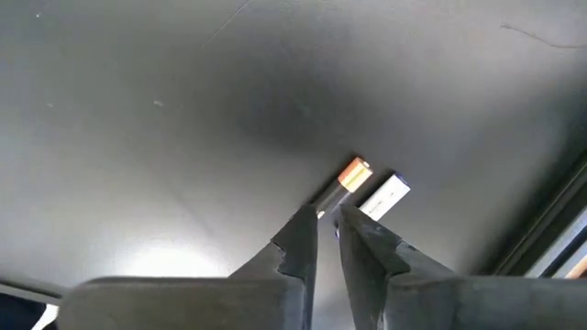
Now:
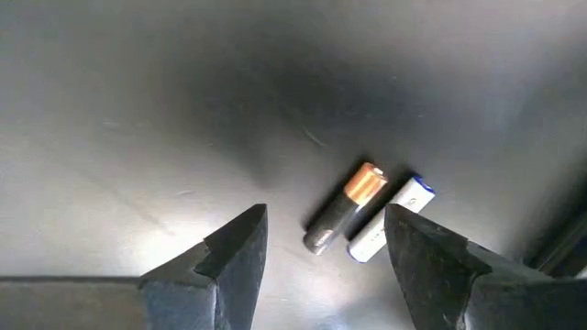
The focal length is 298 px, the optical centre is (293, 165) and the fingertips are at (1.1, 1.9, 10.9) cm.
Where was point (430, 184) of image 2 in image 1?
[407, 180]
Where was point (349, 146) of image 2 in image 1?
[346, 142]
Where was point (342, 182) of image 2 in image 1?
[337, 172]
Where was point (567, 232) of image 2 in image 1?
[521, 235]
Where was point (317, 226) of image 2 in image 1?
[314, 207]
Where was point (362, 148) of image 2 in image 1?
[355, 145]
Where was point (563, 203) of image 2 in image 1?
[520, 211]
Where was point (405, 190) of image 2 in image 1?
[387, 183]
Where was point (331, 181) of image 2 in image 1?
[329, 170]
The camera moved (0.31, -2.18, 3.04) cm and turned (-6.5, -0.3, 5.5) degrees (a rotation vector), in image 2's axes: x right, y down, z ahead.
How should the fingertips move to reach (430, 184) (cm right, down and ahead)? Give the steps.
Match in image 1: (407, 180)
Lens distortion: small
Without the rotation = (407, 180) rotated by (6.5, 0.3, -5.5) degrees = (408, 135)
Parallax in y = 135 - 184 = -49 px
Pixels from centre = 135 - 165 = -30 px
Depth = (focal length * move down - pixels from centre * move ahead) / parallax = (298 * (-2.18) - (-30) * 3.04) / (-49) = (-649.64 - (-91.2)) / (-49) = -558.44 / (-49) = 11.4 cm
Right of the camera = (x - centre x) * depth / focal length = (430 - 293) * 11.4 / 298 = 5.2 cm
Down from the camera = (y - centre y) * depth / focal length = (184 - 165) * 11.4 / 298 = 0.7 cm
From the fingertips = (right, down, depth) - fingertips = (5.2, 0.7, 11.4) - (1.1, 1.9, 10.9) = (4.1, -1.2, 0.5) cm
Is that point where the fingertips would close? maybe
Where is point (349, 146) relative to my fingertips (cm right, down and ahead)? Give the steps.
Match in image 1: (346, 142)
Lens distortion: small
Without the rotation = (346, 142) rotated by (6.5, 0.3, -5.5) degrees = (344, 102)
Parallax in y = 102 - 146 = -44 px
Pixels from centre = 102 - 165 = -63 px
Depth = (focal length * move down - pixels from centre * move ahead) / parallax = (298 * (-2.18) - (-63) * 3.04) / (-44) = (-649.64 - (-191.52)) / (-44) = -458.12 / (-44) = 10.4 cm
Right of the camera = (x - centre x) * depth / focal length = (349 - 293) * 10.4 / 298 = 2.0 cm
Down from the camera = (y - centre y) * depth / focal length = (146 - 165) * 10.4 / 298 = -0.7 cm
From the fingertips = (right, down, depth) - fingertips = (2.0, -0.7, 10.4) - (1.1, 1.9, 10.9) = (0.9, -2.6, -0.5) cm
Is that point where the fingertips would close? no
